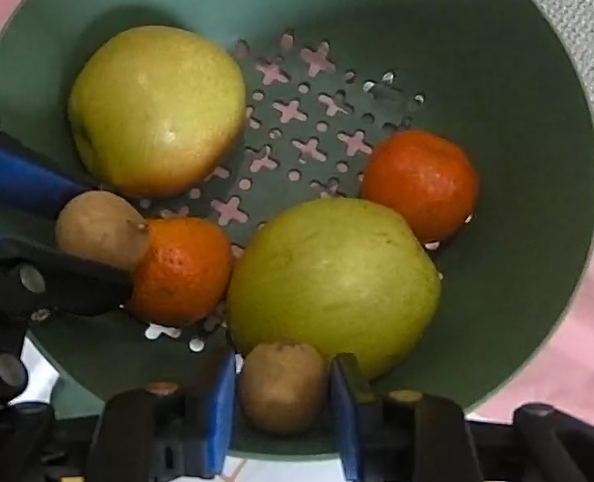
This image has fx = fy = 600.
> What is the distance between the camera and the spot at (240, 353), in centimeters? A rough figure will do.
19 centimeters
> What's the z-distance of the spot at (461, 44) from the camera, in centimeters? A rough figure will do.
22 centimeters
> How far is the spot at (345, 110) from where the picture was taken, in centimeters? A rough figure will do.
26 centimeters
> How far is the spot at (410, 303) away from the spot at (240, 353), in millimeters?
56 millimeters
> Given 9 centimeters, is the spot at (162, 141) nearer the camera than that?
No
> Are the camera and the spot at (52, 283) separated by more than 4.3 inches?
Yes
